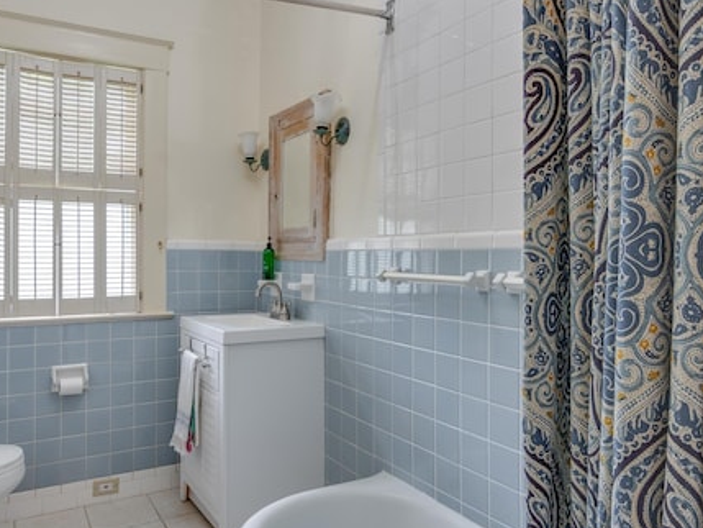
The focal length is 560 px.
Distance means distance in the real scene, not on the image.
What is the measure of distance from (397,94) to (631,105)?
4.73ft

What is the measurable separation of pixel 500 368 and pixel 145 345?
76.9 inches

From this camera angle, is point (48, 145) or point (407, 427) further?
point (48, 145)

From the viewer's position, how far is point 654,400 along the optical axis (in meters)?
0.76

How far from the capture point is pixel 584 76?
0.90 m

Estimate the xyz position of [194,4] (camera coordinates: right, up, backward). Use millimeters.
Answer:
(-888, 1462, -3005)

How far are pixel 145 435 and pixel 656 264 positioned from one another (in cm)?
277

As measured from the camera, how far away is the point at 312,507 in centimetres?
185

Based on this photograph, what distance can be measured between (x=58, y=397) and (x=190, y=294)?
2.73 ft

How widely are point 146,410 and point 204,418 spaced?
586mm

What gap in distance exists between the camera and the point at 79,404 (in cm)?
273

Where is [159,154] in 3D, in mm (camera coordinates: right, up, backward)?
(-1048, 594, -2923)

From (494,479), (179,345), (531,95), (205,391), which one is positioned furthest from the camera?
(179,345)

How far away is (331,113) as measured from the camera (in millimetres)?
2476

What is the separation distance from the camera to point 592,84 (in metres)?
0.89

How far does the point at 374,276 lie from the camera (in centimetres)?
224

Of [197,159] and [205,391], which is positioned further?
[197,159]

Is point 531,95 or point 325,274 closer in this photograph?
point 531,95

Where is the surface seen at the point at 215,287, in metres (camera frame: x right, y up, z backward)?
(-0.78, -0.13, -3.09)

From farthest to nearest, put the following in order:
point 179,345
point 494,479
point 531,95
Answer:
point 179,345 → point 494,479 → point 531,95

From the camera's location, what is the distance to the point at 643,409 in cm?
76

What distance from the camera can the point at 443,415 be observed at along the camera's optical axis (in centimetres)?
191

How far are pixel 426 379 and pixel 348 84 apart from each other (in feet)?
4.28
